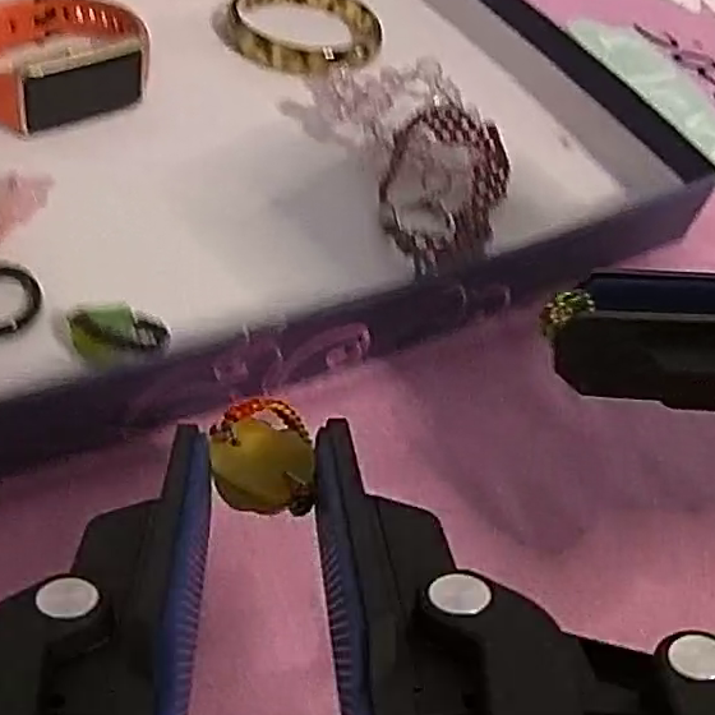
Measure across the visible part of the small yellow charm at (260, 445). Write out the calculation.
Physical size ≈ 1.9 cm
Edges: (258, 397), (265, 514)
Size in the image = √((265 - 258)² + (514 - 397)²) = 117 px
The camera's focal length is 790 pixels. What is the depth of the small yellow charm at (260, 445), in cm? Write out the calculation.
Depth = focal length × physical size / size in the image = 790 × 1.9 / 117 = 12.8 cm
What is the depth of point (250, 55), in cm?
28.3
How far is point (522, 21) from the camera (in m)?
0.299
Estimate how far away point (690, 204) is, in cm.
23.1
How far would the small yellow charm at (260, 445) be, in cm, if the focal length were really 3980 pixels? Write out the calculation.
Depth = focal length × physical size / size in the image = 3980 × 1.9 / 117 = 64.6 cm
